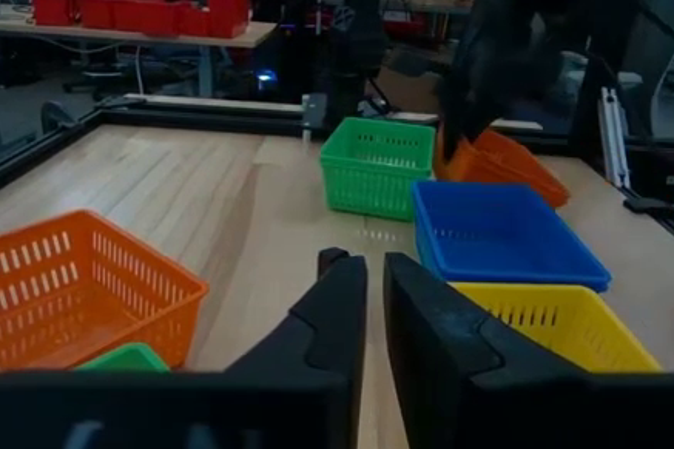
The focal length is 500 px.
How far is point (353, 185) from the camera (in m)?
0.53
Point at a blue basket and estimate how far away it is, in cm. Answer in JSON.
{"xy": [492, 235], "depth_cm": 48.2}
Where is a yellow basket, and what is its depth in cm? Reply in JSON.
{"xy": [557, 313], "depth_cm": 31.7}
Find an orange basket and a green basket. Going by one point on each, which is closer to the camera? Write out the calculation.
Orange basket: pixel (57, 290), depth ~ 36.9 cm
Green basket: pixel (361, 175), depth ~ 52.2 cm
Depths: 36.9 < 52.2
Closer: orange basket
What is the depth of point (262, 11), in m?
2.67
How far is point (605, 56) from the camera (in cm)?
65.8
